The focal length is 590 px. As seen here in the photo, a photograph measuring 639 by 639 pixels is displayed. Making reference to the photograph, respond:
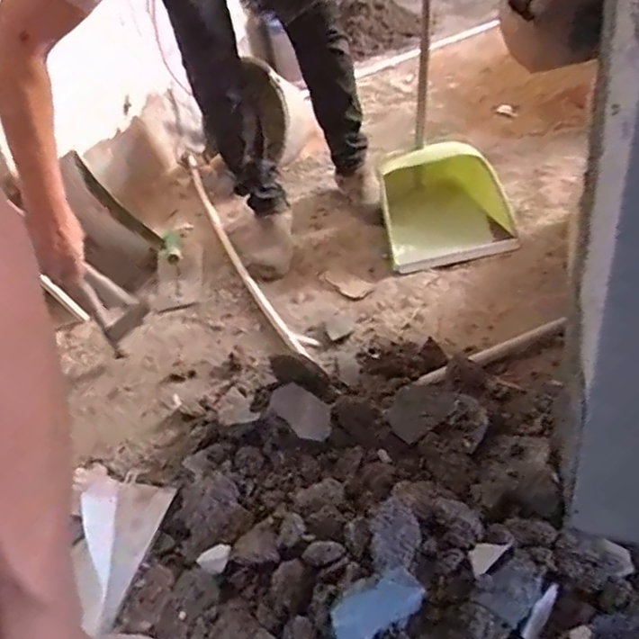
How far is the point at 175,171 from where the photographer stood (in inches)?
67.20

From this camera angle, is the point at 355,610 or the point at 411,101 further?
the point at 411,101

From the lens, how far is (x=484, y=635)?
0.523 metres

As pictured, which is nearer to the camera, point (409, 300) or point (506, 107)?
point (409, 300)

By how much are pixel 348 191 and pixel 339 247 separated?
0.187m

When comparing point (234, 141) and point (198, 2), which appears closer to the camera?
point (198, 2)

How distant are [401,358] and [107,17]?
4.128ft

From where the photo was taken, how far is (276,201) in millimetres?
1233

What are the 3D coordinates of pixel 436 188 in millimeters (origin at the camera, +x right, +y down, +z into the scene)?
(257, -289, 1312)

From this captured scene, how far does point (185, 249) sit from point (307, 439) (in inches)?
29.10

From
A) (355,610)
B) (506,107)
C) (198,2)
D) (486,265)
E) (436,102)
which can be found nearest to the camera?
(355,610)

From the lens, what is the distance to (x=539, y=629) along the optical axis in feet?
1.692

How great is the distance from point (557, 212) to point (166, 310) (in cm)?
80.1

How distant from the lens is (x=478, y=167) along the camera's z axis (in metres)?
1.196

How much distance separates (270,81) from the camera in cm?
145.4

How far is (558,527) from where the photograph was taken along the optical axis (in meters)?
0.567

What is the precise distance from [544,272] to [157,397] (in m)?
0.676

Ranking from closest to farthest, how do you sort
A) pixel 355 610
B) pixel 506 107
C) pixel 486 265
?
pixel 355 610 → pixel 486 265 → pixel 506 107

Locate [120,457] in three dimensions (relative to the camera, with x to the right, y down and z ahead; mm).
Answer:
(-282, 196, 843)

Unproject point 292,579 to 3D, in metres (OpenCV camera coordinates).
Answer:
(-0.026, 0.252, 0.577)

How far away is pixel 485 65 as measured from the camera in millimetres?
2333

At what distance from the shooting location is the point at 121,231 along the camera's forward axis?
1354 mm

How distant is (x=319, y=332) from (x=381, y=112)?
121.9 cm
